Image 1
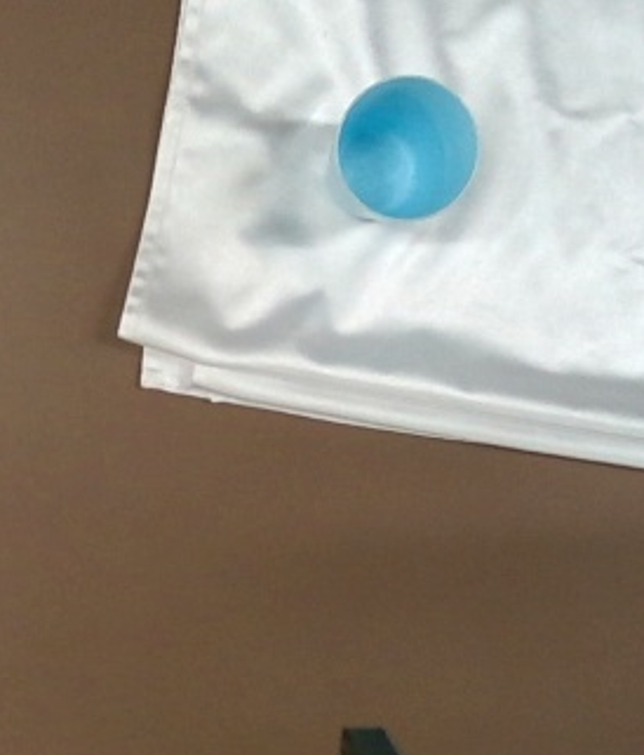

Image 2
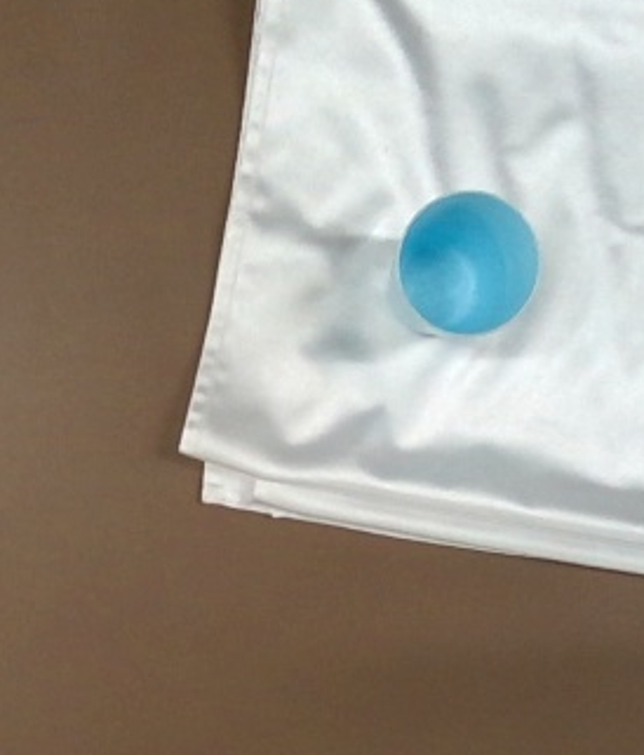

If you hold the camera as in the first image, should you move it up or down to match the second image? up
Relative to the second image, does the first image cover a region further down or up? down
